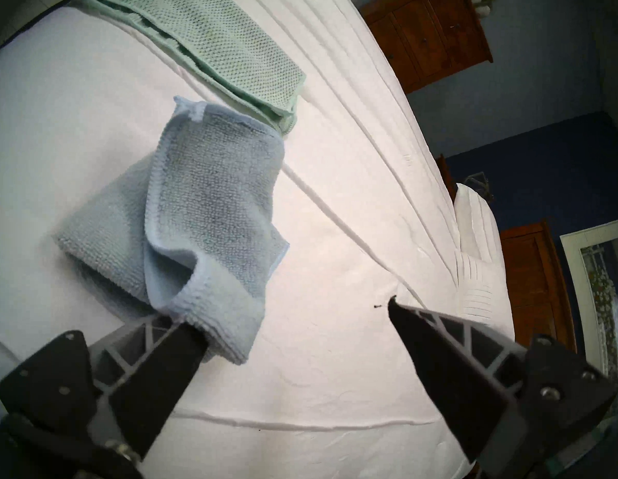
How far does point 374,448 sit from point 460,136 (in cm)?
280.6

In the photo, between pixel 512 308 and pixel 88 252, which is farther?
pixel 512 308

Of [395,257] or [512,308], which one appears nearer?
[395,257]

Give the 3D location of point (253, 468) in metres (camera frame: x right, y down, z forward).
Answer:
(-0.038, 0.158, 0.149)

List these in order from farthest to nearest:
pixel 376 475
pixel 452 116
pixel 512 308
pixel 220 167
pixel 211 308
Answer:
pixel 452 116 > pixel 512 308 > pixel 376 475 > pixel 220 167 > pixel 211 308

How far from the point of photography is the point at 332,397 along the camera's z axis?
0.740 feet

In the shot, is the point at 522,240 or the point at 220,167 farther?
the point at 522,240

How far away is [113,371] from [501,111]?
115.67 inches

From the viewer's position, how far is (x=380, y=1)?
1357 mm

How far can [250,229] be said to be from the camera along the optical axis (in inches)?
4.99

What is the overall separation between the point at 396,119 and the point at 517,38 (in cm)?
200.6

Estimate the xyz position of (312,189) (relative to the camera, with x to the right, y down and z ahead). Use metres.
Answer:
(0.004, -0.055, 0.272)

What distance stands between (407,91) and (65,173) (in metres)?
2.027

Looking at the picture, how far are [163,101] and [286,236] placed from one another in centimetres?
14.3

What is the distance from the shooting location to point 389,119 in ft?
1.947

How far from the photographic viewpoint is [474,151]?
2388 mm

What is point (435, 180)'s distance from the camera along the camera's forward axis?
1.020 metres

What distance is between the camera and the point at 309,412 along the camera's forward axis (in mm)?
199

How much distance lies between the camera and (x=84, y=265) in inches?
4.23

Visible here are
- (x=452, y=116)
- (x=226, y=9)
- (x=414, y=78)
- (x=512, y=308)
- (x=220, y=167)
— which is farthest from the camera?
(x=452, y=116)

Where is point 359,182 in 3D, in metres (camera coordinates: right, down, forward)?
(0.079, -0.088, 0.383)

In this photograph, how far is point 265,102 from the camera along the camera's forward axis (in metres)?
0.217

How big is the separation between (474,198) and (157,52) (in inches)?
61.86
